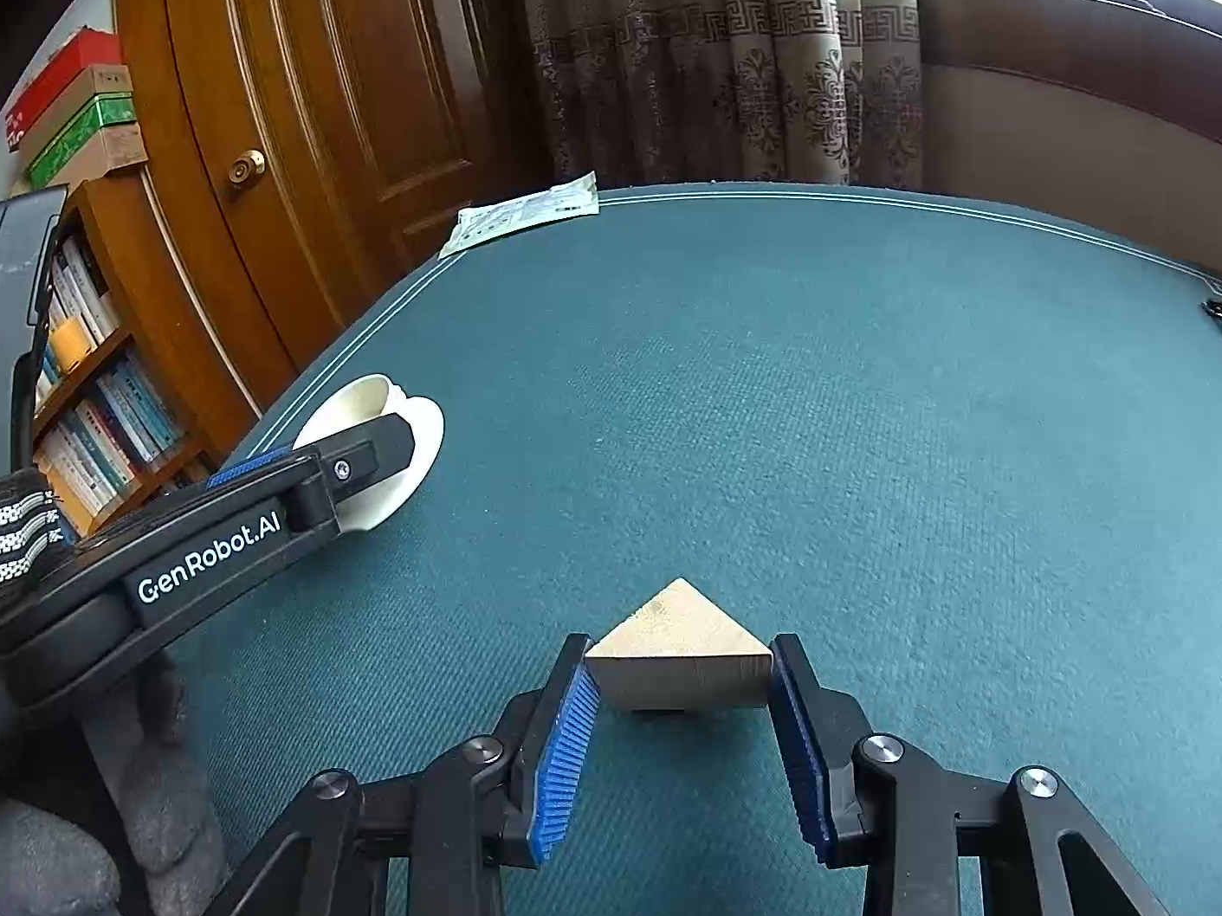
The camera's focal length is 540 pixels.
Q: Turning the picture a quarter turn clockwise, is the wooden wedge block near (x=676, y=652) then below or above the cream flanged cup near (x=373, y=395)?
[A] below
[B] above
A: A
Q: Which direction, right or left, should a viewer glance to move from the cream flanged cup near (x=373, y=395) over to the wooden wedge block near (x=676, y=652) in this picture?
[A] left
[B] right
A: B
